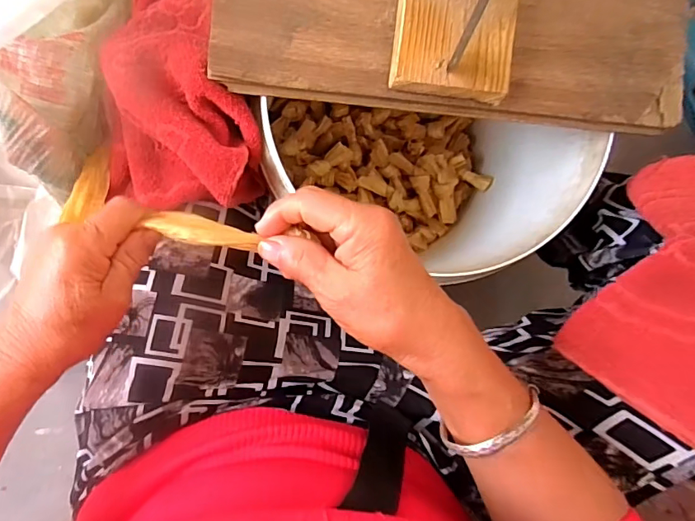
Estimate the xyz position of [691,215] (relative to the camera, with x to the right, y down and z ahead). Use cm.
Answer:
(24.8, -3.5, 38.9)

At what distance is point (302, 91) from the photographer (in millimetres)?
362

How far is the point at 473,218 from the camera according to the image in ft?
1.90

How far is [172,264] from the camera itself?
38.2 cm

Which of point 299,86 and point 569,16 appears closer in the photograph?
point 299,86

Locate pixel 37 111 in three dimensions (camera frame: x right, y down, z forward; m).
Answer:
(-0.255, -0.122, 0.345)

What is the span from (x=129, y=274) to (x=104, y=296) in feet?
0.07

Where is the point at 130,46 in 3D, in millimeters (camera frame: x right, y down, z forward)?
(-179, -177, 355)

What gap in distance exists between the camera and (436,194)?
584mm

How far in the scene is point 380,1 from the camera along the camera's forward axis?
369 millimetres

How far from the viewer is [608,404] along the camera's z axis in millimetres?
373

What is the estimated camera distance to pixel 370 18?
36.8cm

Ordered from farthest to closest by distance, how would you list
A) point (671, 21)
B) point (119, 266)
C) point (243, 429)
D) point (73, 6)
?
point (671, 21), point (73, 6), point (243, 429), point (119, 266)

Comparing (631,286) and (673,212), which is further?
(673,212)

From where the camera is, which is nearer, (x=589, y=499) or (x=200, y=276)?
(x=589, y=499)

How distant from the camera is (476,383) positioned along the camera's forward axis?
0.28 meters

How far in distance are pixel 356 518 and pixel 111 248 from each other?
8.05 inches

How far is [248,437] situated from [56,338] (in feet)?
0.48

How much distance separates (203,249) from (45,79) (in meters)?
0.19

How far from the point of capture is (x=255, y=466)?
30.3 cm

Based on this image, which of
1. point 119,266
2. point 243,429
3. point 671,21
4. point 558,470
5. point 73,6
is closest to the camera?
point 119,266

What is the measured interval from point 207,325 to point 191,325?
13 mm

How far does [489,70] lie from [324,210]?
0.643 ft
